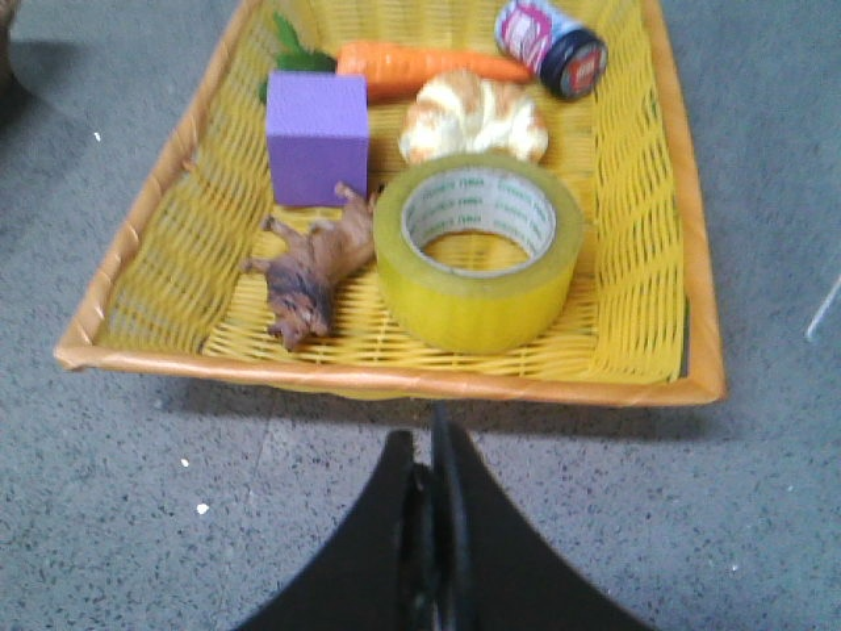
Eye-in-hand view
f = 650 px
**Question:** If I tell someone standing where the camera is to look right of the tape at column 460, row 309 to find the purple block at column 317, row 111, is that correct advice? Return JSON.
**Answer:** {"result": "no"}

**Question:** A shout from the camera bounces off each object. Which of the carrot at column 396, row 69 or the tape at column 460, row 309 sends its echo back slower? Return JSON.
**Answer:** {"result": "the carrot"}

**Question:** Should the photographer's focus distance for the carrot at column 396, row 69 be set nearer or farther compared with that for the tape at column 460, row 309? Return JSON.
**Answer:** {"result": "farther"}

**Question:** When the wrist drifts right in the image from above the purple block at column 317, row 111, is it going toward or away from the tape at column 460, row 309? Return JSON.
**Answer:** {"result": "toward"}

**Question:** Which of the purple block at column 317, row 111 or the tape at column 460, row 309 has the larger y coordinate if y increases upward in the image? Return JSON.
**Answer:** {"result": "the purple block"}

